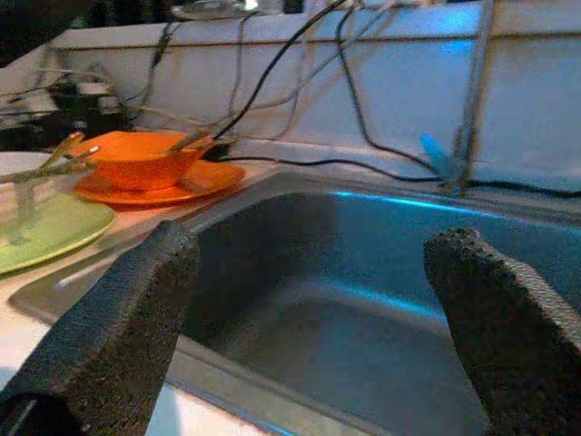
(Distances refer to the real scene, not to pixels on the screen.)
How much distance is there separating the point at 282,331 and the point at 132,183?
0.268 meters

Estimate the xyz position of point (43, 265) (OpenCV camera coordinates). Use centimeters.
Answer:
(-20.2, 4.3, 29.7)

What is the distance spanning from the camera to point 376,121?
1.748 feet

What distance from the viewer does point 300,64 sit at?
1.815 ft

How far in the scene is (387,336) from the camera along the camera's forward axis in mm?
462

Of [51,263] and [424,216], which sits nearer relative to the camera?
[51,263]

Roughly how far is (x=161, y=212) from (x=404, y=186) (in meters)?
0.323

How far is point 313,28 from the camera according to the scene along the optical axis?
0.523 metres

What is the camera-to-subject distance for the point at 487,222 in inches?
16.74

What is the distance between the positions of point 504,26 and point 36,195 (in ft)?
1.686

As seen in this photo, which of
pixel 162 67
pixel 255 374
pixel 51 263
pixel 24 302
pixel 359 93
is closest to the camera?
pixel 255 374

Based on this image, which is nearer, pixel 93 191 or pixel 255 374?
pixel 255 374

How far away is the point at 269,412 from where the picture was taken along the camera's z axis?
0.165 meters

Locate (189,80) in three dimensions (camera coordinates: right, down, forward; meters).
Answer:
(-0.187, -0.245, 0.675)

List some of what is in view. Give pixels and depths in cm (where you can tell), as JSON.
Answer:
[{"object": "orange plate", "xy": [159, 185], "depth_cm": 47.7}, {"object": "orange bowl", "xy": [136, 159]}]

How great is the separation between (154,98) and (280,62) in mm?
308

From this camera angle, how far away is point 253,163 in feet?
2.029

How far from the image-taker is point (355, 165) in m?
0.571
